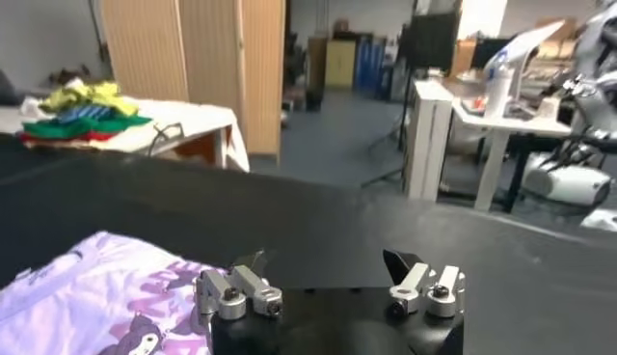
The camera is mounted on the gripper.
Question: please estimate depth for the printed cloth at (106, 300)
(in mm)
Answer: 326

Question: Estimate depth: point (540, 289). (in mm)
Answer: 346

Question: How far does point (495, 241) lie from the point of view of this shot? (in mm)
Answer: 415

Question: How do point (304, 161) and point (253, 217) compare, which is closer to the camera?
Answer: point (253, 217)

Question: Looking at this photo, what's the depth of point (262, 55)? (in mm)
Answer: 2338

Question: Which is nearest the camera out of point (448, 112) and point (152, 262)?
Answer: point (152, 262)

